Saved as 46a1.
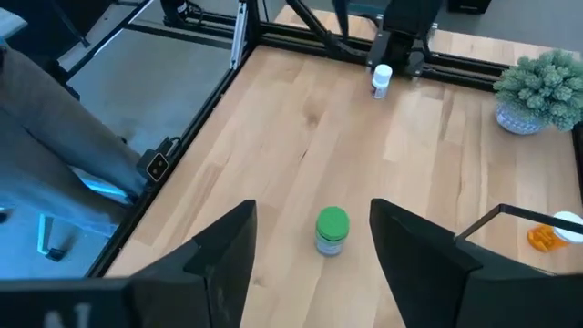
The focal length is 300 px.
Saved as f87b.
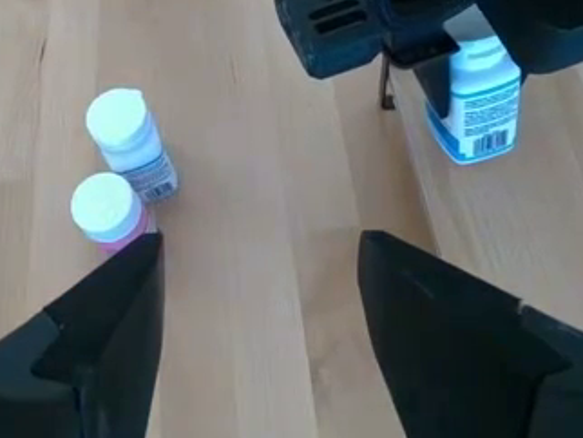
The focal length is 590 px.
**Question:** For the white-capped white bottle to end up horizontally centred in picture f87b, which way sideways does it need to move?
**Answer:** Right

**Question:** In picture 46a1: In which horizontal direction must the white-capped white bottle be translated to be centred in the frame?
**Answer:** Left

